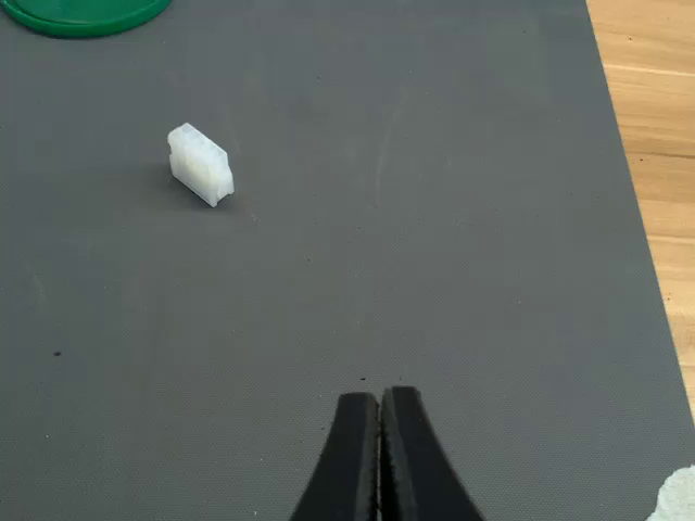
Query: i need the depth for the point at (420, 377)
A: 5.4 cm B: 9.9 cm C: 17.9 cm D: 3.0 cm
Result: C
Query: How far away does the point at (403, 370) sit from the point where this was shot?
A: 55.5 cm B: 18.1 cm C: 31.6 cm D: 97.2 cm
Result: B
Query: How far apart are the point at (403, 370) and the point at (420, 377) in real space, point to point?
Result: 1.3 cm.
